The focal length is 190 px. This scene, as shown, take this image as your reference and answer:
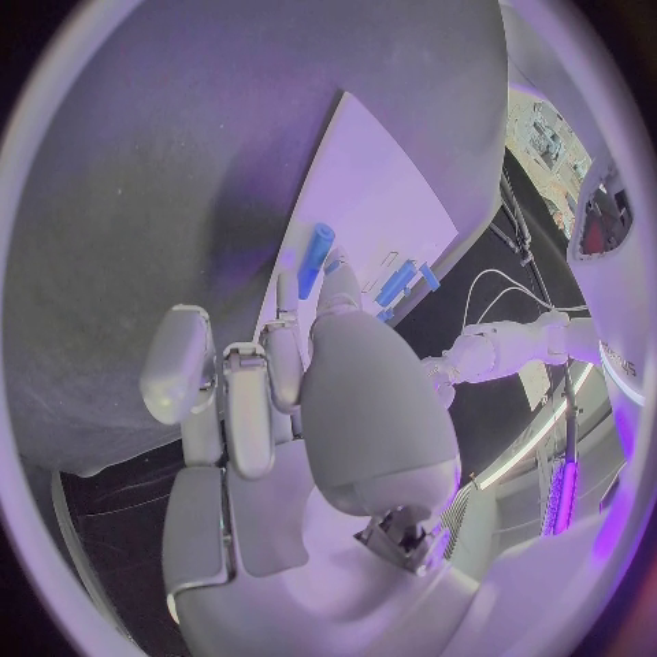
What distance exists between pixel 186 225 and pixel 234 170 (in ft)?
0.098

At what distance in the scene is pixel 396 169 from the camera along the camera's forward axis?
10.7cm

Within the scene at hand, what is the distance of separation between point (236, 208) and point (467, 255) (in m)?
0.855

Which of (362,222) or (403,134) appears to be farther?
(362,222)

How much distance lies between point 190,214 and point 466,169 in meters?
0.267

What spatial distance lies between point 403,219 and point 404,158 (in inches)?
2.52

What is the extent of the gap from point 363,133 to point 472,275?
81.3 cm

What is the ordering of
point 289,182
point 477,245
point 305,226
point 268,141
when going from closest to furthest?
point 268,141
point 289,182
point 305,226
point 477,245

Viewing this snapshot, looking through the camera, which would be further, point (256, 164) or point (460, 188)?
point (460, 188)

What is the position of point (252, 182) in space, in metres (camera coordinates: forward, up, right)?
(0.073, 0.054, -0.032)

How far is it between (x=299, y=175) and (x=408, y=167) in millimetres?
89

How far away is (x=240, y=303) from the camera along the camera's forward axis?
132 millimetres

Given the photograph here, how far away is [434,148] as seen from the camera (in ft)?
0.345

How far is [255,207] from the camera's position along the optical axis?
8.4cm

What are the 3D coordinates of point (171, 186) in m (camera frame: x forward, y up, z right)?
(0.050, 0.045, -0.059)

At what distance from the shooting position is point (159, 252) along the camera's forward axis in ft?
0.215

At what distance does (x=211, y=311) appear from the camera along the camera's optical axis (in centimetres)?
11.8

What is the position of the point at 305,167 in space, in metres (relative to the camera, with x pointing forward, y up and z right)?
(0.082, 0.067, -0.008)

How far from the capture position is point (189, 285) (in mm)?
91

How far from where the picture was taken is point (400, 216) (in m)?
0.155

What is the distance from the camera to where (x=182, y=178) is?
0.169 feet

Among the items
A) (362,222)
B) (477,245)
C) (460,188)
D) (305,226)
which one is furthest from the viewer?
(477,245)

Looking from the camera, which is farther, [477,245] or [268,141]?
[477,245]
